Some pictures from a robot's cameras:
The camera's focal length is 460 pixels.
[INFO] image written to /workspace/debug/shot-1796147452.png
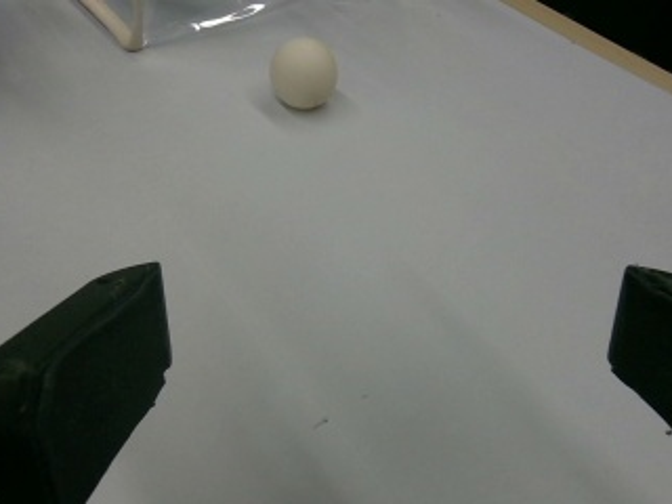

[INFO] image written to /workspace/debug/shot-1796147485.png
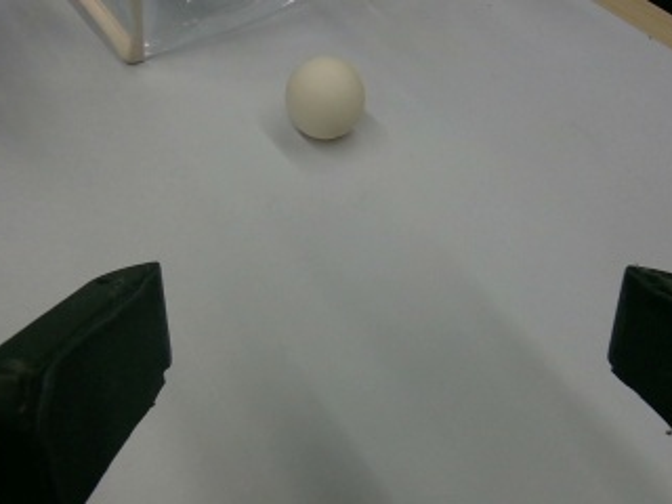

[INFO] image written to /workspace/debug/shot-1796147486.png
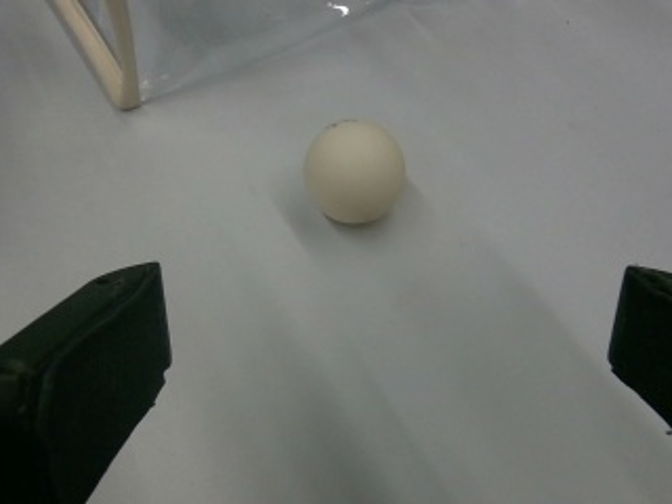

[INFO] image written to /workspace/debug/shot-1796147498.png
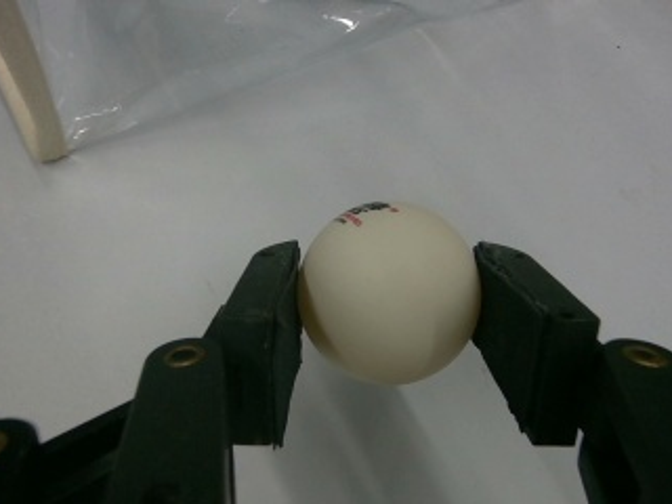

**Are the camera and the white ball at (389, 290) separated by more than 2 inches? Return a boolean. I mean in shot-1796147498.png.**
True

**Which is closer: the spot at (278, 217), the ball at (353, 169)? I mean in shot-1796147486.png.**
Should be the ball at (353, 169).

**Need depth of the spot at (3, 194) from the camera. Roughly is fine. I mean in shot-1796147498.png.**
Roughly 6 inches from the viewpoint.

